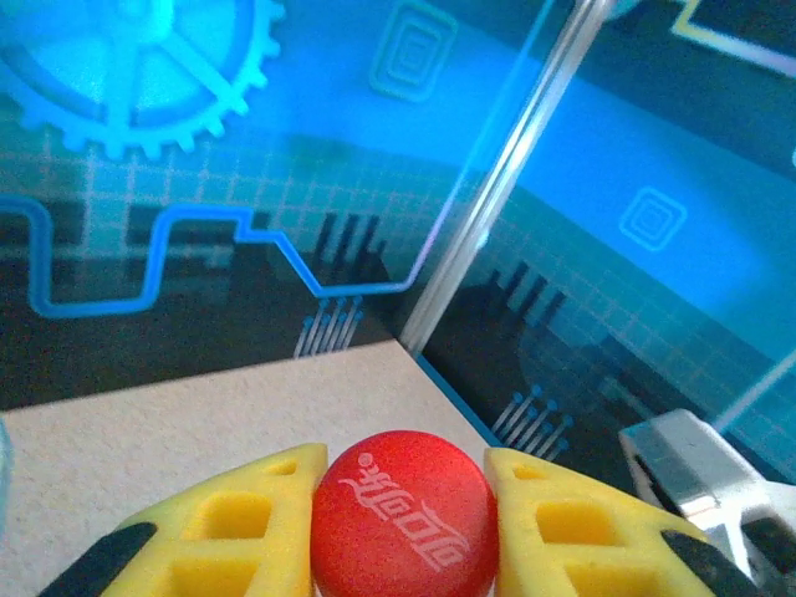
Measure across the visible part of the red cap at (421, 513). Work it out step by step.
Real size ≈ 2.8 cm
Opposite edges: (312, 513), (495, 513)
Size in the image = 495 − 312 = 183 px
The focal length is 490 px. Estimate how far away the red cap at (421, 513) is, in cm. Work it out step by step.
Distance from the camera = focal length × real size / size in the image = 490 × 2.8 / 183 = 7.5 cm
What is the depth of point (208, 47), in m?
0.475
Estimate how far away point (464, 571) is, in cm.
6.8
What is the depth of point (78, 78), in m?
0.428
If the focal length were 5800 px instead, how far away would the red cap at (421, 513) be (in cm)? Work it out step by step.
Distance from the camera = focal length × real size / size in the image = 5800 × 2.8 / 183 = 88.7 cm
